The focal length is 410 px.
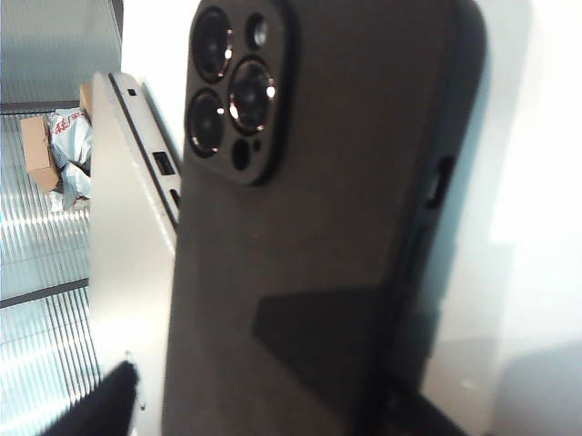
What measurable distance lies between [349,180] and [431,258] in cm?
2.3

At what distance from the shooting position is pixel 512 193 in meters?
0.07

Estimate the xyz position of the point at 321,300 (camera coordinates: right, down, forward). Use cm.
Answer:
(0.5, 1.8, 8.9)

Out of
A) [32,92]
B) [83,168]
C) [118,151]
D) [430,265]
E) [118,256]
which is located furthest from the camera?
[32,92]

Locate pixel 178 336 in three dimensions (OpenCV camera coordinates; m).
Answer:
(-0.040, 0.041, 0.140)

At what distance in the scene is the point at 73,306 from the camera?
6.727 ft

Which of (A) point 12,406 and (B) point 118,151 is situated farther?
(A) point 12,406

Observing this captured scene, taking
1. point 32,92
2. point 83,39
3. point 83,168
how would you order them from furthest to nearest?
point 83,39 > point 32,92 > point 83,168

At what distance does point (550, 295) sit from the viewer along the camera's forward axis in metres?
0.07

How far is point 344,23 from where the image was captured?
0.08 meters

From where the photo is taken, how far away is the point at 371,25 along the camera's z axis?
7.2 centimetres

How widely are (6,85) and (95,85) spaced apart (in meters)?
2.36

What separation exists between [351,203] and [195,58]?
63mm

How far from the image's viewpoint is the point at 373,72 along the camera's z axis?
0.239 feet

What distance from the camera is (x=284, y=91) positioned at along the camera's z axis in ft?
0.29

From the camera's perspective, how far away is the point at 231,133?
0.333ft

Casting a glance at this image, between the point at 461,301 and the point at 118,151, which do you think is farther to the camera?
the point at 118,151

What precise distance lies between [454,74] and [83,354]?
2354 mm

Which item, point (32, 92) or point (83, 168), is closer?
point (83, 168)

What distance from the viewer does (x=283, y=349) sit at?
0.10 meters

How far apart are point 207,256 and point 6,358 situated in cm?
227.6

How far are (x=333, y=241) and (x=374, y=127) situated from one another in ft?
0.08

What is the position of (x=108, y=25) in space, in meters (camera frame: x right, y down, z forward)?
(-1.084, -1.103, 2.399)
